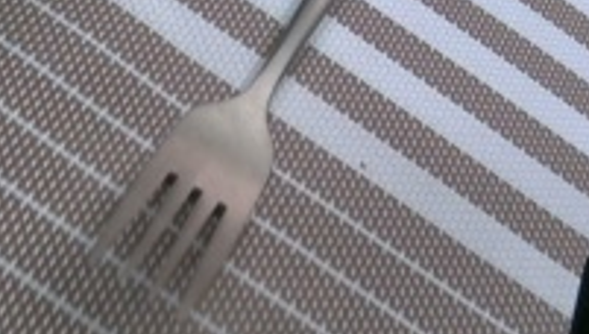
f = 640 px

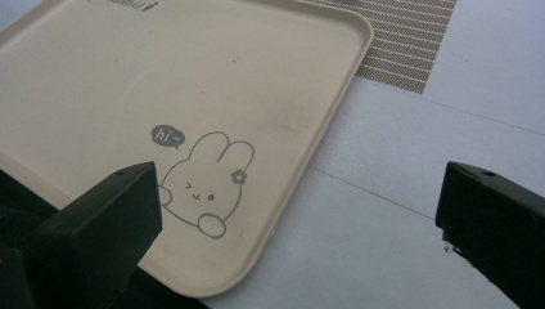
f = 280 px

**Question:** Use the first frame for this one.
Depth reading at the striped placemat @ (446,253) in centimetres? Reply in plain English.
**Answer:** The camera is separated from the striped placemat @ (446,253) by 14.9 cm.

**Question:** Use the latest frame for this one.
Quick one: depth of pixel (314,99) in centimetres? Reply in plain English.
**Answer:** From where the picture was taken, pixel (314,99) is about 22.6 cm away.

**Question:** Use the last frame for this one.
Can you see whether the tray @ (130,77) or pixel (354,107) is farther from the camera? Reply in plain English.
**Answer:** For the tray @ (130,77) versus pixel (354,107), the deeper object is the tray @ (130,77).

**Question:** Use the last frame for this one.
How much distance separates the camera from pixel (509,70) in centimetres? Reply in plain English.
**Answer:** The scene depth at pixel (509,70) is 22.3 cm.

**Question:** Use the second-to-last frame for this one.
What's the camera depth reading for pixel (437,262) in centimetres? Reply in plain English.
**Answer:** Seen from the camera, pixel (437,262) lies at a depth of 14.7 cm.

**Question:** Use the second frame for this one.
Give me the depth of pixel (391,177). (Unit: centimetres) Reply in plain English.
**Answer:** The camera sees pixel (391,177) at a depth of 18.9 cm.

